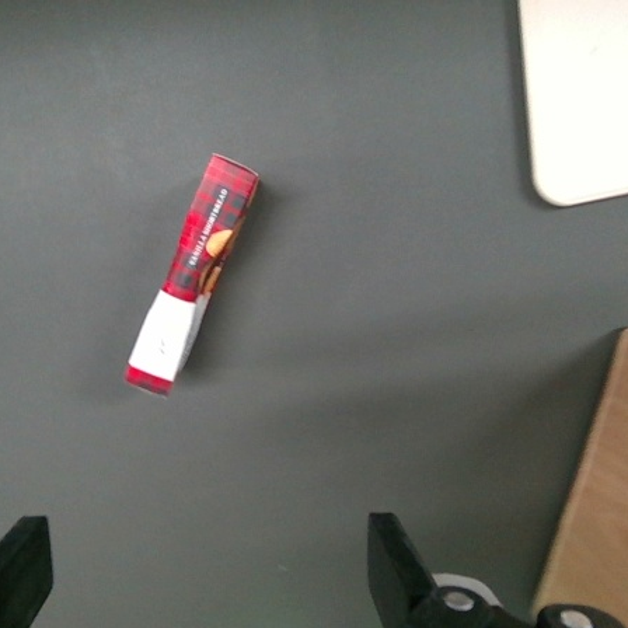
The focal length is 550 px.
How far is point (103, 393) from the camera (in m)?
0.586
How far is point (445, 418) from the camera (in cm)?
59.0
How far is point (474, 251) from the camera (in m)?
0.548
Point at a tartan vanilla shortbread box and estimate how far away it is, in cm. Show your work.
Location: (227, 189)
Opposite edges: (144, 388), (238, 162)
Size in the image = √((238 − 144)² + (388 − 162)²) = 245 px
Real size ≈ 20.7 cm
Distance = focal length × real size ÷ size in the image = 550 × 20.7 ÷ 245 = 46.5 cm
